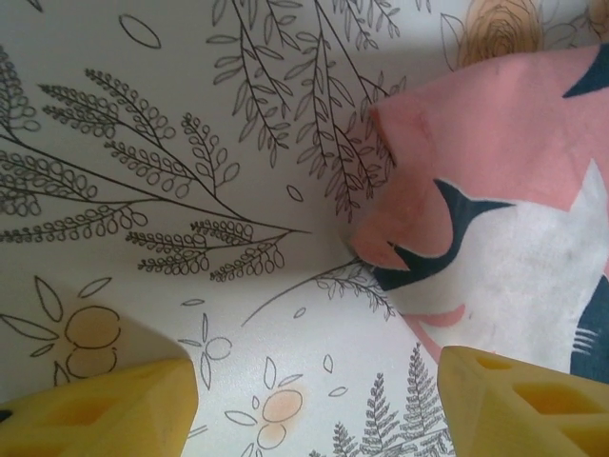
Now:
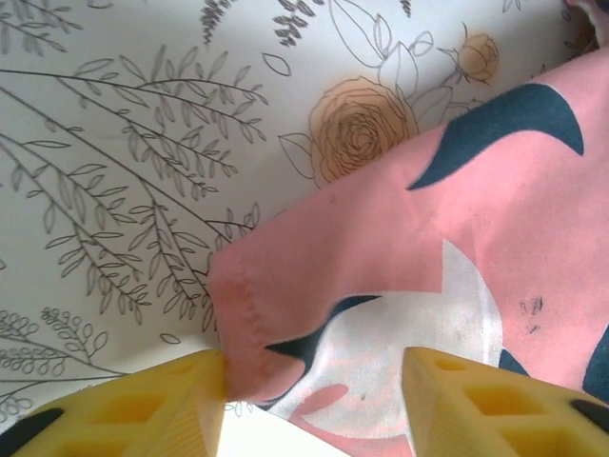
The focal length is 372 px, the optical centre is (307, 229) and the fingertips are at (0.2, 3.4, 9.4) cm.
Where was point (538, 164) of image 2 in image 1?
out of view
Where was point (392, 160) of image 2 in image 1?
[549, 60]
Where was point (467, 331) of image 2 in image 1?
[579, 253]
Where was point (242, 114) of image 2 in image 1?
out of view
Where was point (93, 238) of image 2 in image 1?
[255, 50]
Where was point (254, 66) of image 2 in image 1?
out of view
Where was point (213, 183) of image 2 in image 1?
[376, 38]
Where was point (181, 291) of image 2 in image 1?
[318, 144]
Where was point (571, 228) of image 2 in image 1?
out of view
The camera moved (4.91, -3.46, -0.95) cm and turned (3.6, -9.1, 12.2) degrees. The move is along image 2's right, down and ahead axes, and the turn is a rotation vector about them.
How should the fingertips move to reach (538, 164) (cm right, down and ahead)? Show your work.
Match in image 1: out of view, so can't triangulate
Depth ≈ 10.7 cm
Right of the camera = (x - centre x) × depth / focal length = (538 - 307) × 10.7 / 372 = 6.6 cm
Down from the camera = (y - centre y) × depth / focal length = (164 - 229) × 10.7 / 372 = -1.9 cm
Offset = (right, down, depth) - fingertips = (6.6, -1.9, 10.7) - (0.2, 3.4, 9.4) = (6.4, -5.3, 1.3) cm
Would the fingertips close on that exact spot? no
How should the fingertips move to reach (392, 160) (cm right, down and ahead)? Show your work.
Match in image 1: (549, 60)
Lens distortion: small
Without the rotation = (549, 60) rotated by (-3.6, 9.1, -12.2) degrees = (588, 12)
Parallax in x = 588 - 392 = 196 px
Pixels from centre = 588 - 307 = 281 px
Depth = (focal length × move right - pixels from centre × move ahead) / parallax = (372 × 4.91 - 281 × (-0.95)) / 196 = (1826.52 - (-266.95)) / 196 = 2093.47 / 196 = 10.7 cm
Right of the camera = (x - centre x) × depth / focal length = (392 - 307) × 10.7 / 372 = 2.4 cm
Down from the camera = (y - centre y) × depth / focal length = (160 - 229) × 10.7 / 372 = -2.0 cm
Offset = (right, down, depth) - fingertips = (2.4, -2.0, 10.7) - (0.2, 3.4, 9.4) = (2.2, -5.4, 1.3) cm
Would the fingertips close on that exact spot? no
